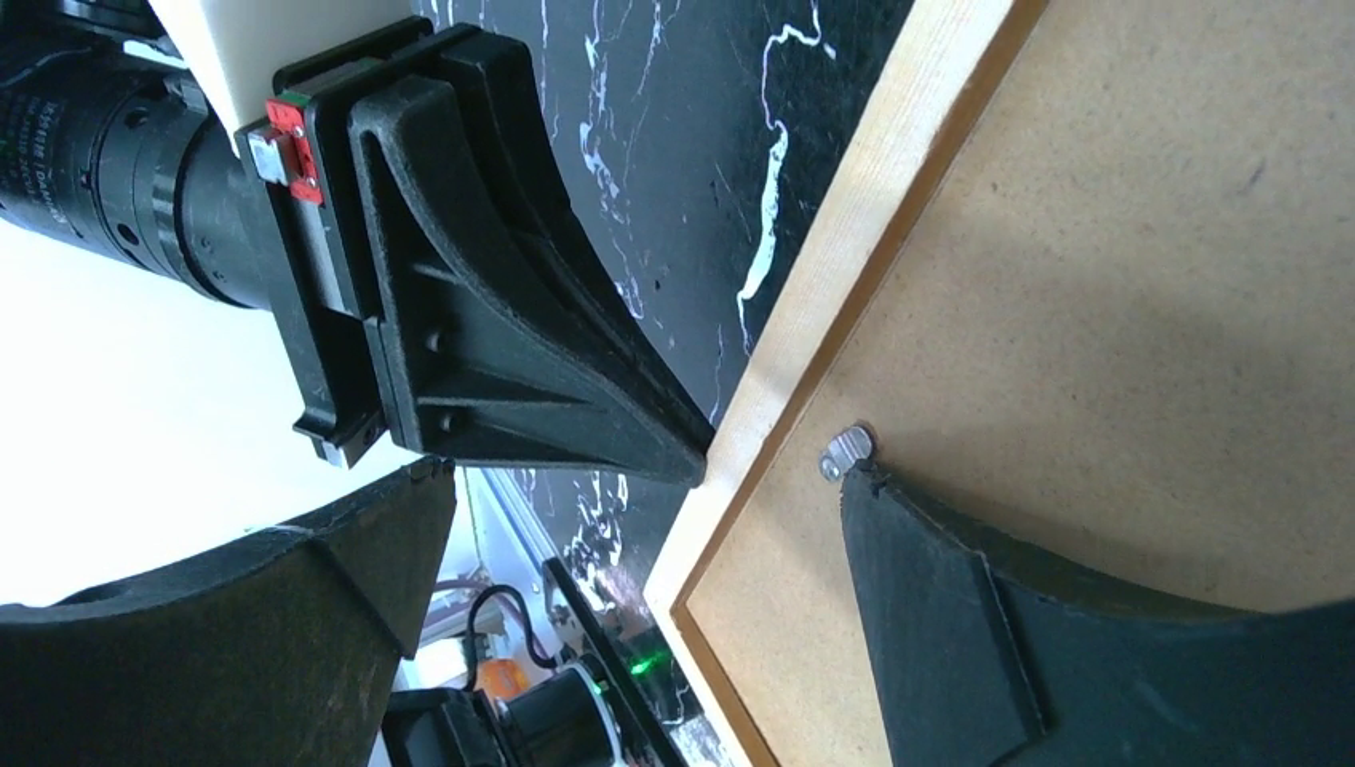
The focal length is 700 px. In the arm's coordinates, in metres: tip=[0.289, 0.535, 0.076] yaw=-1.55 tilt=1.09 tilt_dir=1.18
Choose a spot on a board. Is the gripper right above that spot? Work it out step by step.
Board: at (1084, 352)
Going straight down, the gripper lands at: (765, 430)
Offset right in the picture ≈ 0.060 m
Offset up in the picture ≈ 0.044 m
Picture right, in the arm's axes = (cos(yaw), sin(yaw)) = (cos(-1.55), sin(-1.55)) = (0.021, -1.000)
Picture up, in the arm's axes = (-sin(yaw), cos(yaw)) = (1.000, 0.021)
Move = offset right · picture right + offset up · picture up = 0.060 · (0.021, -1.000) + 0.044 · (1.000, 0.021) = (0.045, -0.059) m
Target = tip + move = (0.289, 0.535) + (0.045, -0.059) = (0.334, 0.476) m
Length of the move = √(0.045² + (-0.059)²) = 0.074 m
Lined up (within 0.02 m)? 0.074 ≥ 0.02, so no
